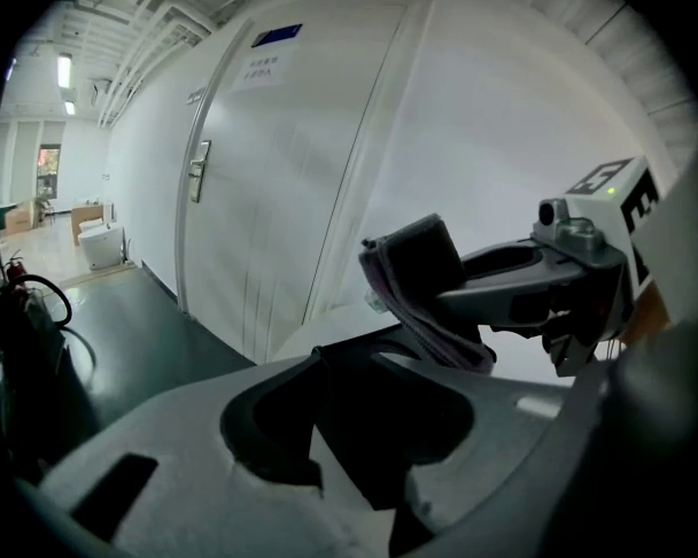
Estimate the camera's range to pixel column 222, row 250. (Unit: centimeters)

73.9

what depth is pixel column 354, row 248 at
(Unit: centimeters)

56.4

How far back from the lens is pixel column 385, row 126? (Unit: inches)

17.0

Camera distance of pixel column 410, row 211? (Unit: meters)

0.489

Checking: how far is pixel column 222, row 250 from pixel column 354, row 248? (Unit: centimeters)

67.4

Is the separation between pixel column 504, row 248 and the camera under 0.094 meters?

no

